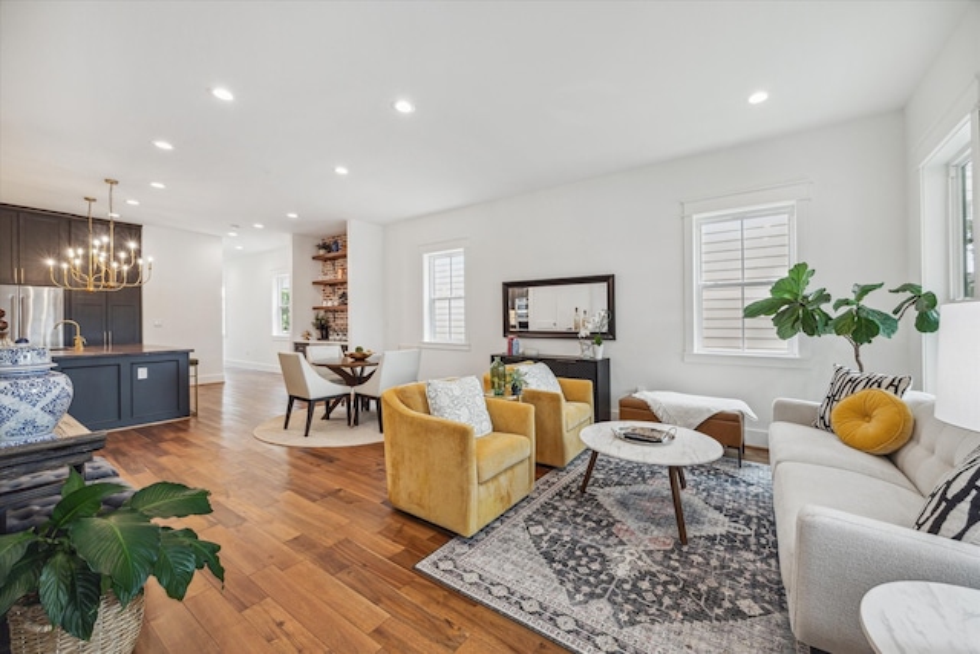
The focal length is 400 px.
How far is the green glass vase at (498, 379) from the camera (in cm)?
326.4
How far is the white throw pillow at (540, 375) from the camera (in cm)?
358.2
